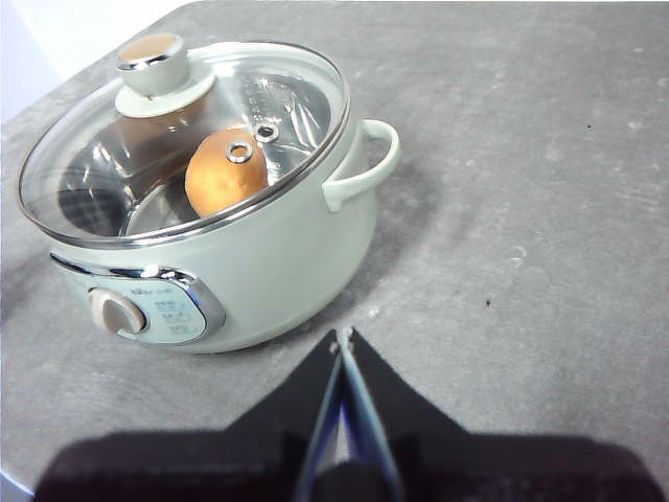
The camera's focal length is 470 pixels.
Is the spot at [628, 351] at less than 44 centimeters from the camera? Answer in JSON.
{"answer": true}
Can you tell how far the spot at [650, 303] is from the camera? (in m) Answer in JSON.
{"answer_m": 0.329}
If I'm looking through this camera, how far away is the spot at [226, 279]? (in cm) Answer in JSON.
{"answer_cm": 28.8}
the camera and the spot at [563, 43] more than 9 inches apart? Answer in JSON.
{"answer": true}
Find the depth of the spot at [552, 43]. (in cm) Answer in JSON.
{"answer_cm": 58.7}
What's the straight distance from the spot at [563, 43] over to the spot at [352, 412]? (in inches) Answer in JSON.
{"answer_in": 24.4}
